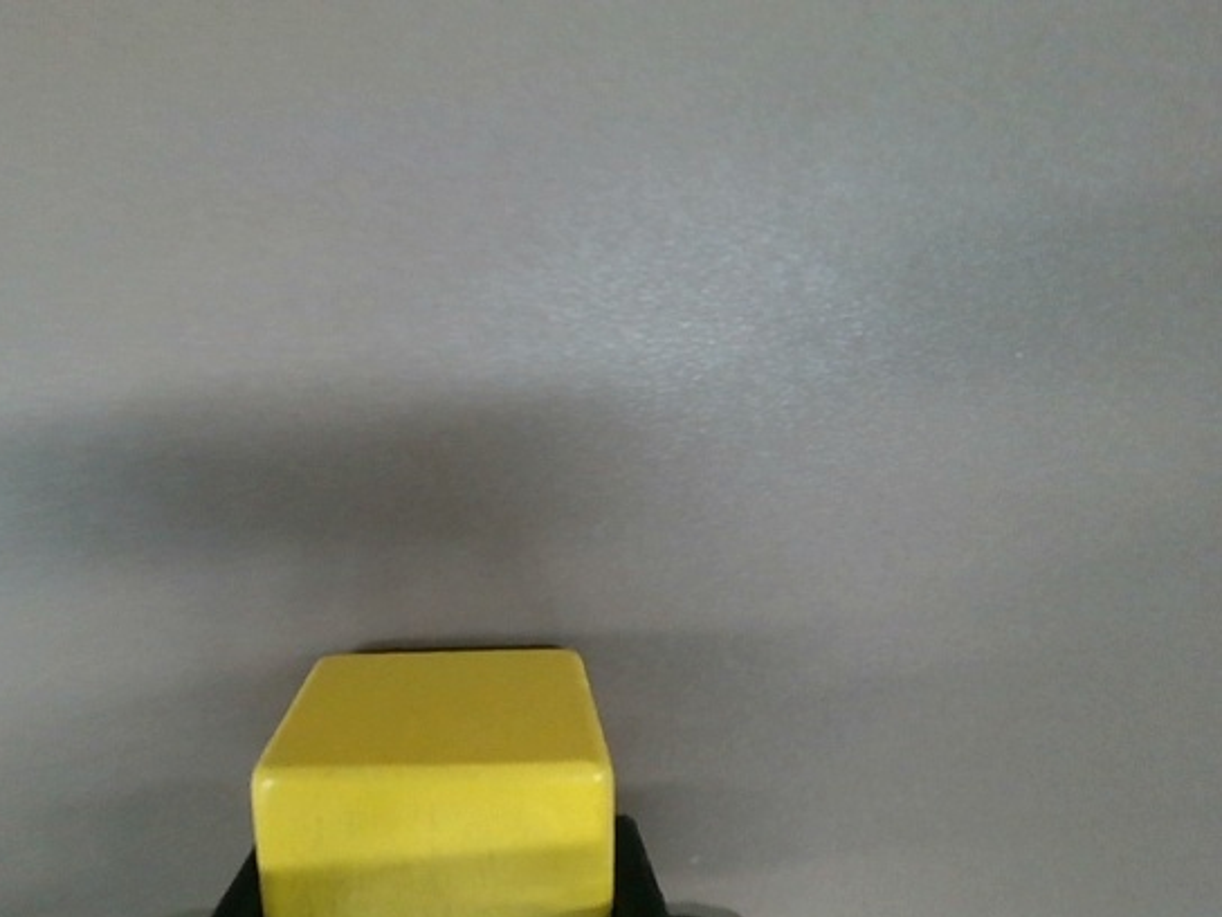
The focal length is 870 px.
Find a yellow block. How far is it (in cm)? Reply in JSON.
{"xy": [436, 785], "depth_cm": 11.8}
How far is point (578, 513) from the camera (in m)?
0.16
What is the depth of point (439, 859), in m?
0.12
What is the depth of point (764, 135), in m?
0.15
